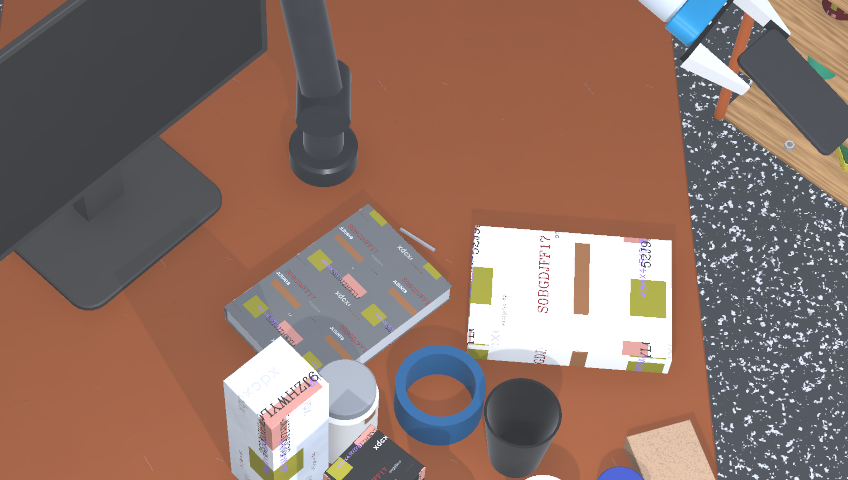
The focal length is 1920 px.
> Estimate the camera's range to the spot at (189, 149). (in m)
2.26 metres
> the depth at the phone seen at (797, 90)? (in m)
2.11 metres
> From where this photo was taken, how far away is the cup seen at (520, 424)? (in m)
2.07 metres
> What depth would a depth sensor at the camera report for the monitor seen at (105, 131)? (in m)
2.07 metres
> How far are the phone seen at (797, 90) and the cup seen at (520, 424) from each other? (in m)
0.48 metres
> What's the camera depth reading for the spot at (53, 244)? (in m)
2.17 metres
